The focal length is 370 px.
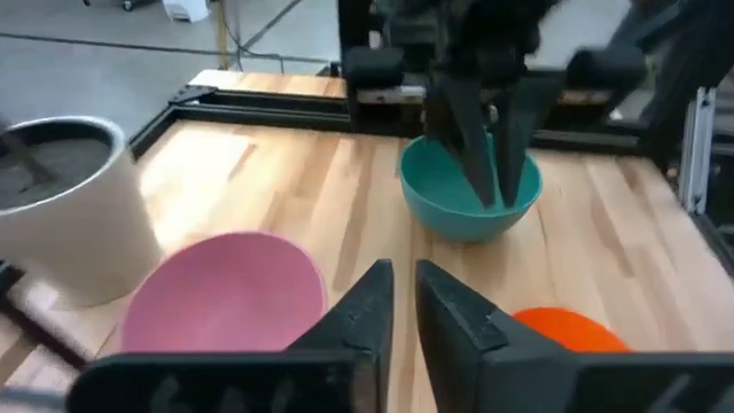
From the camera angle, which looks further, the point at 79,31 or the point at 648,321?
the point at 79,31

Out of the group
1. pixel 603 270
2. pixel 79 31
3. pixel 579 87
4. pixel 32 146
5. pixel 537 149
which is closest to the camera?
pixel 579 87

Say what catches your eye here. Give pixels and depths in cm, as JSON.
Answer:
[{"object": "pink bowl", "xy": [224, 291], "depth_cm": 32.0}]

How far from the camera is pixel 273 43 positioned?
9.776ft

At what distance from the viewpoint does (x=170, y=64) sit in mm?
2756

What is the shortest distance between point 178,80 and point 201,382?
2994mm

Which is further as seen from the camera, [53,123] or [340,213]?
[340,213]

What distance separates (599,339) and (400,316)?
0.164 metres

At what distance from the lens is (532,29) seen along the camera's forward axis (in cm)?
23.2

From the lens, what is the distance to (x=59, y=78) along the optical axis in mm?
2576

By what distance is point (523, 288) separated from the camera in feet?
1.222

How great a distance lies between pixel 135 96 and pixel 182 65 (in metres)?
0.498

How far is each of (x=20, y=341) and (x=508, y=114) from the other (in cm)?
44.2

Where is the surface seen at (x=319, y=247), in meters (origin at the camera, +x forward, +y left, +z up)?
(0.410, 0.056, -0.041)

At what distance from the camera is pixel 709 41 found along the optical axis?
426 mm

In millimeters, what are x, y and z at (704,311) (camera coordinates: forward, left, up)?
(354, -322, -97)

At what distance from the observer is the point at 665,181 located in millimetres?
496

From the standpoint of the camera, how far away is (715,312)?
1.157 ft
